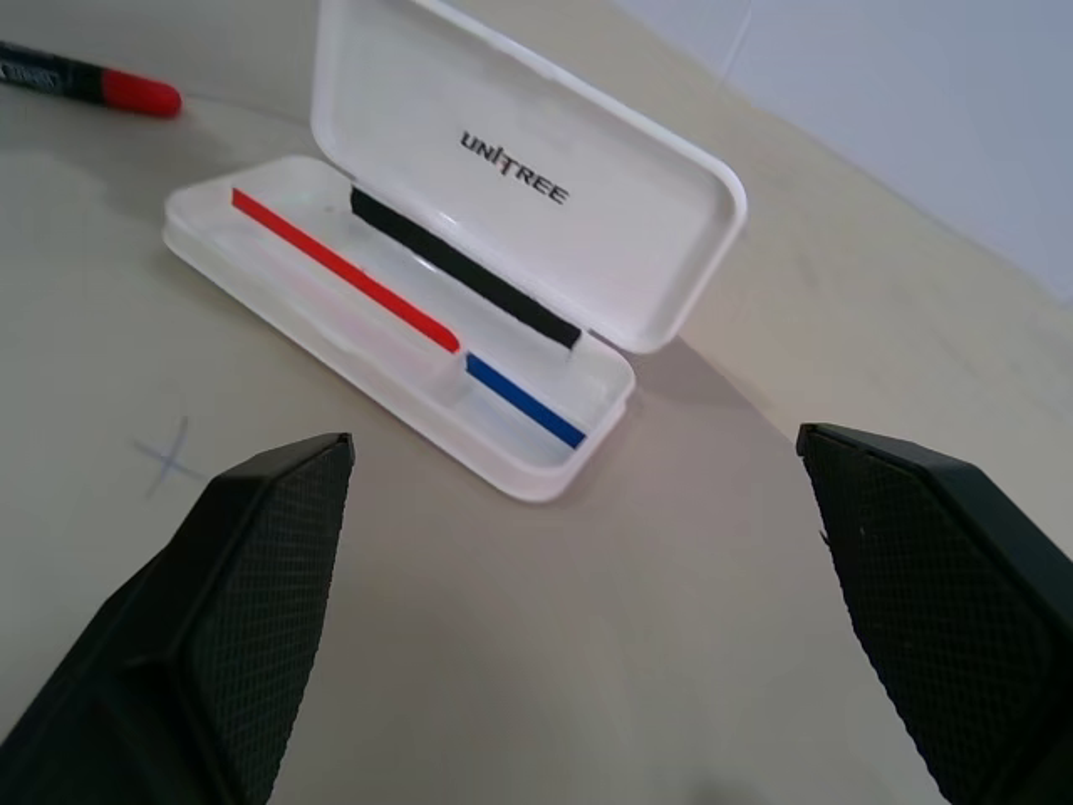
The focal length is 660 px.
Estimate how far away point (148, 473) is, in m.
0.198
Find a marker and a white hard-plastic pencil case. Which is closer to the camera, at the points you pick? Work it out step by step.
Marker: at (103, 93), depth ≈ 32.6 cm
White hard-plastic pencil case: at (590, 208), depth ≈ 25.3 cm
Compare the depths: 25.3 < 32.6
Answer: white hard-plastic pencil case
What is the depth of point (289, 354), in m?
0.250
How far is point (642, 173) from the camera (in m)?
0.234
